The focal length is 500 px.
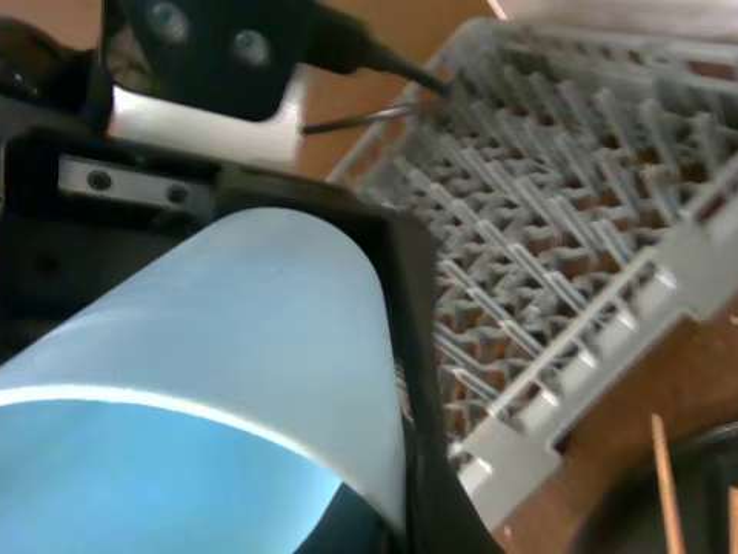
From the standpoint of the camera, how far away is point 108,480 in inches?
4.43

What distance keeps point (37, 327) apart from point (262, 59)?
9.9cm

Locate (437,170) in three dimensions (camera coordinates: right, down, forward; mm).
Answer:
(95, -146, 679)

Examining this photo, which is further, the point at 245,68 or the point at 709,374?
the point at 709,374

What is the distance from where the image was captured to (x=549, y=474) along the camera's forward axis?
394 millimetres

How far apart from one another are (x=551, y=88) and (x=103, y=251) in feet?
1.806

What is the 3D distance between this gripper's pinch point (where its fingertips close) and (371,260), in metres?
0.072

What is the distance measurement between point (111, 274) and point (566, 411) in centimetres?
32.5

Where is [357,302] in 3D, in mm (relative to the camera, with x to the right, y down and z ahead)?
(-2, 6, 117)

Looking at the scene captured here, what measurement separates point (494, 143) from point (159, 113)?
54.9 centimetres

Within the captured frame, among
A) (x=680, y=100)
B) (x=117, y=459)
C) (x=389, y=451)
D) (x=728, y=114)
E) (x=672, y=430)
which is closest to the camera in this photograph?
(x=389, y=451)

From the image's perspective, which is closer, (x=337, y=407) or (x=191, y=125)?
(x=337, y=407)

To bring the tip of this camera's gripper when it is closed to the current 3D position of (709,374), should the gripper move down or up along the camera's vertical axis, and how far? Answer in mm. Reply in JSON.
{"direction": "down", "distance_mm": 37}

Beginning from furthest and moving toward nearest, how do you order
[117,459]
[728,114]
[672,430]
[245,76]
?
[728,114] > [672,430] > [245,76] > [117,459]

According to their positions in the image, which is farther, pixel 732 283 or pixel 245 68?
pixel 732 283

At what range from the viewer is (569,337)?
1.087 ft

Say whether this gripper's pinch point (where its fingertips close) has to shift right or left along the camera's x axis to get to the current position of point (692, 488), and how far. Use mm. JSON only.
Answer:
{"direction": "right", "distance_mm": 211}

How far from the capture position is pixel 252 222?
0.139 meters

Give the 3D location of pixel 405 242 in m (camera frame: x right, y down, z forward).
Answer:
(0.011, -0.011, 0.153)

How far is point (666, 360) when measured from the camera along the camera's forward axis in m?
0.375

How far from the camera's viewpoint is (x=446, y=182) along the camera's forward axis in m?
0.655

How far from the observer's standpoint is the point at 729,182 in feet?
1.046

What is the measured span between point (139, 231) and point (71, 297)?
0.088 ft

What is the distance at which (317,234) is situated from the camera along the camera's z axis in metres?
0.142

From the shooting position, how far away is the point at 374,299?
0.412 ft

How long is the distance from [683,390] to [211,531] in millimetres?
365

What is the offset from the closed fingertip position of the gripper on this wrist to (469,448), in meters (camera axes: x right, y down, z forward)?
(0.066, 0.087, 0.257)
